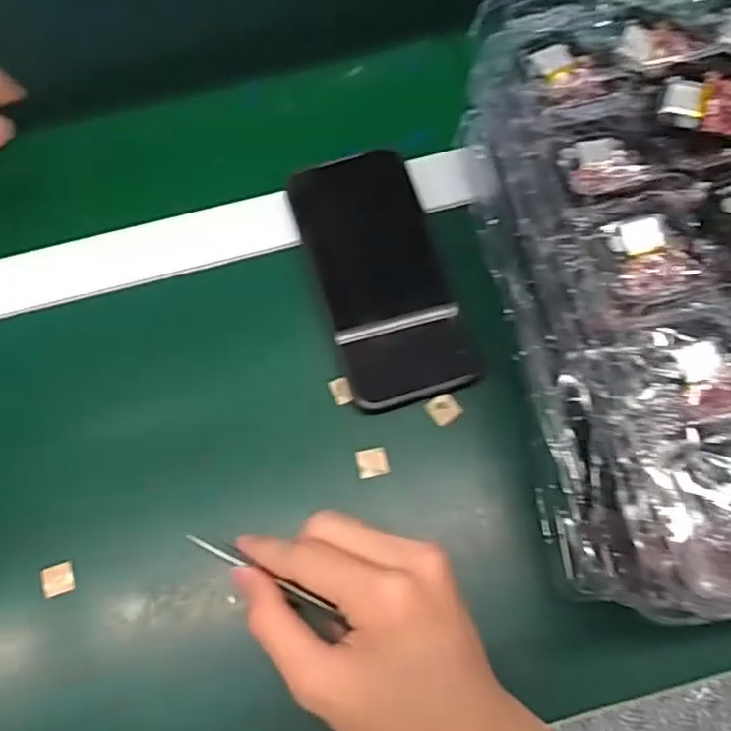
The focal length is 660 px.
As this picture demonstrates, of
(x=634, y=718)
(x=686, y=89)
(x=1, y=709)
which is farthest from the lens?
(x=634, y=718)

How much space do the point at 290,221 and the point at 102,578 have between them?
290mm

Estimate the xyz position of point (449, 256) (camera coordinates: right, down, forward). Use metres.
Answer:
(0.049, -0.064, 0.399)

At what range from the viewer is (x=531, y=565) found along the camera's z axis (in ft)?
1.18

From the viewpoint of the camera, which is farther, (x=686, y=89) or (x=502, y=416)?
(x=502, y=416)

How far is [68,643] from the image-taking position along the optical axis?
45.1 cm

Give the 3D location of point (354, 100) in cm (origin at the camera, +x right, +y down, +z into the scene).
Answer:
(-0.8, -18.4, 47.2)

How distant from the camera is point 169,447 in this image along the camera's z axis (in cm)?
49.6

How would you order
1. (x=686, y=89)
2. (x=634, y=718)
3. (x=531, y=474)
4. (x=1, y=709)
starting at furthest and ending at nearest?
(x=634, y=718)
(x=1, y=709)
(x=531, y=474)
(x=686, y=89)

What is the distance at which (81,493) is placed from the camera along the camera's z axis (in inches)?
18.67

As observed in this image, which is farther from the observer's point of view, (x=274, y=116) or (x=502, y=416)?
(x=274, y=116)

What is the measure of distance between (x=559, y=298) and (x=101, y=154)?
1.096 ft

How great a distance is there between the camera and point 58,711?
0.44 meters

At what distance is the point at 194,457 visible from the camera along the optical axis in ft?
1.63

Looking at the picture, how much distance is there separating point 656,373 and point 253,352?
30.4 cm

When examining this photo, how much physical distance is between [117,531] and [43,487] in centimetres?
6.1

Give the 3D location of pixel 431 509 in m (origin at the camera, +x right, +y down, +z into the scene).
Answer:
(0.037, 0.081, 0.372)

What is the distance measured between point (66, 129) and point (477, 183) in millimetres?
277

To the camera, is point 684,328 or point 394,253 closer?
point 684,328

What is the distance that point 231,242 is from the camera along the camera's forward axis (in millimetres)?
428

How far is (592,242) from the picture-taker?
292 millimetres

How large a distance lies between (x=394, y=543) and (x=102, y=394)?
28.6 cm

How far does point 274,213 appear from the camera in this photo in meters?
0.42
